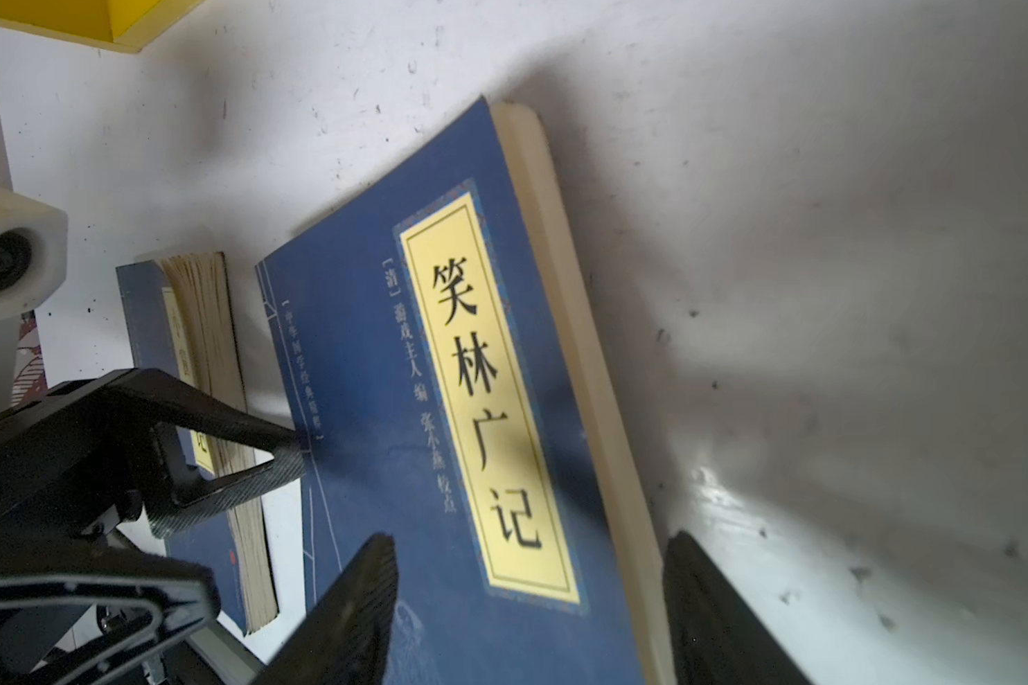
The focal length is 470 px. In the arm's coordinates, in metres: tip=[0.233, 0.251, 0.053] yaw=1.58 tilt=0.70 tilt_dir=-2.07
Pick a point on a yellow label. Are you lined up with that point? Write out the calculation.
Yellow label: pixel (485, 398)
Spot straight below the gripper: (563, 520)
Error right in the image ≈ -0.023 m
Error up in the image ≈ 0.022 m
Image right, in the arm's axes = (cos(yaw), sin(yaw)) = (cos(1.58), sin(1.58)) = (-0.009, 1.000)
Image up, in the arm's axes = (-sin(yaw), cos(yaw)) = (-1.000, -0.009)
Move = error right · image right + error up · image up = -0.023 · (-0.009, 1.000) + 0.022 · (-1.000, -0.009) = (-0.022, -0.023) m
New position = tip + move = (0.233, 0.251) + (-0.022, -0.023) = (0.211, 0.228) m
Distance to move = √((-0.022)² + (-0.023)²) = 0.032 m
Lined up (within 0.02 m)? 0.032 ≥ 0.02, so no
